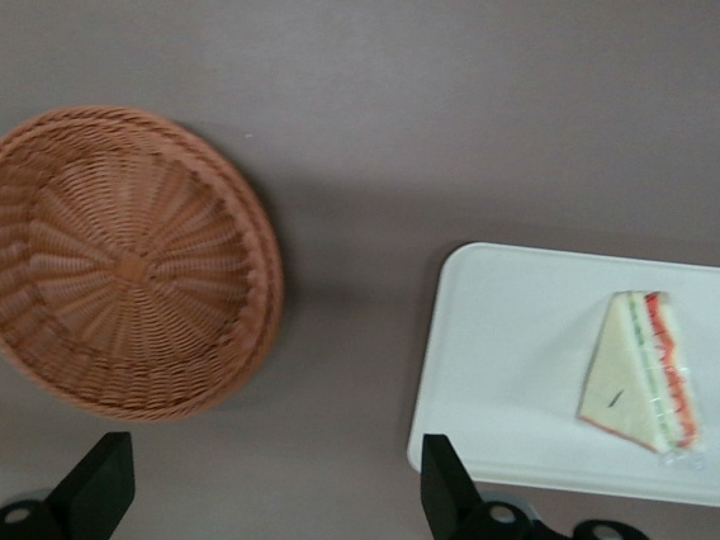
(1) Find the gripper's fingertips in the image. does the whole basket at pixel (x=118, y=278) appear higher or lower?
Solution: Higher
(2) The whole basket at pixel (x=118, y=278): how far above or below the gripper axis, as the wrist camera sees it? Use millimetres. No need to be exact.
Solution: 4 up
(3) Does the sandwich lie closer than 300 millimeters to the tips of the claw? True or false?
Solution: False
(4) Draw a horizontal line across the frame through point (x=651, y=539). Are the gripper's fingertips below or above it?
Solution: Above
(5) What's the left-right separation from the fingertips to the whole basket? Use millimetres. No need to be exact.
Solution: 180 left
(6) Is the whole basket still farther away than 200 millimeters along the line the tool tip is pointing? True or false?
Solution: True
